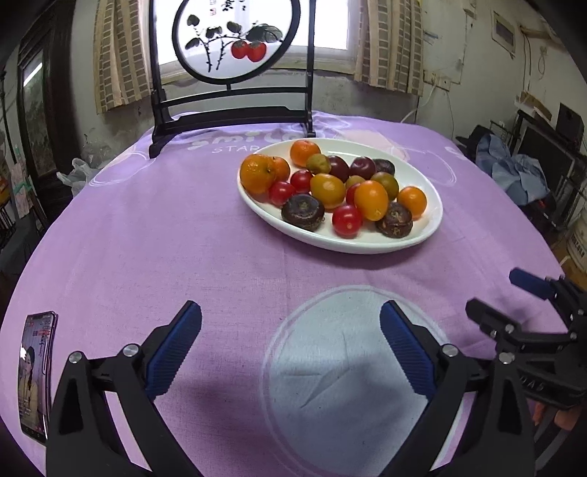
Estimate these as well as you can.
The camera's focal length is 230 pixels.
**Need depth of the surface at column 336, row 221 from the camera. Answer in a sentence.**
The distance between the lens and the surface at column 336, row 221 is 20.8 centimetres.

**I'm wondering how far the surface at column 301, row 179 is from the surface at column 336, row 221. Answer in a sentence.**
The segment joining the surface at column 336, row 221 and the surface at column 301, row 179 has a length of 7.6 centimetres.

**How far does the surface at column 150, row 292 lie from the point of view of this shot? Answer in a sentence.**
The surface at column 150, row 292 has a depth from the camera of 17.5 centimetres.

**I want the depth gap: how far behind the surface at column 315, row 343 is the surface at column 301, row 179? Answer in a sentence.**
The depth offset of the surface at column 301, row 179 relative to the surface at column 315, row 343 is 10.1 centimetres.

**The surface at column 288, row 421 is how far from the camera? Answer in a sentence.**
The surface at column 288, row 421 sits 11.1 centimetres from the camera.

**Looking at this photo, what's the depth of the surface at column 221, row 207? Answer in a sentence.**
In camera coordinates, the surface at column 221, row 207 has a depth of 26.1 centimetres.

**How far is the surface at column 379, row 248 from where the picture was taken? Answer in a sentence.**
Looking through the camera, the surface at column 379, row 248 is about 17.3 centimetres away.

